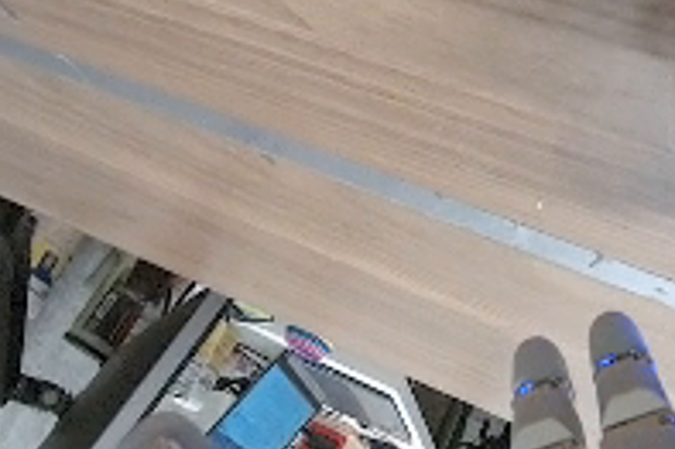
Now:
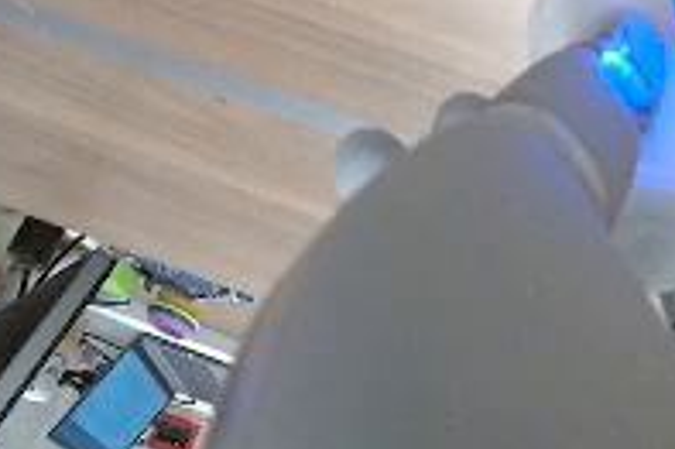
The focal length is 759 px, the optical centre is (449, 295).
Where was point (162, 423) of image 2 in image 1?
[312, 432]
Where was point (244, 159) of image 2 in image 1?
[306, 220]
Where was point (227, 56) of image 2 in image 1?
[261, 112]
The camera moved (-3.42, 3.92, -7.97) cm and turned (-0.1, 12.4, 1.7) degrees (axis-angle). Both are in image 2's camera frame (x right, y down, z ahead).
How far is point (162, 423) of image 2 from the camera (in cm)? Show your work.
Same point in image 1: (312, 432)
Lens distortion: small, but non-square pixels can throw off triangulation
Depth by eye ≈ 200.7 cm
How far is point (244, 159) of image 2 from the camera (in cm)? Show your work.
Same point in image 1: (306, 220)
Lens distortion: small, but non-square pixels can throw off triangulation
Depth by eye ≈ 42.9 cm
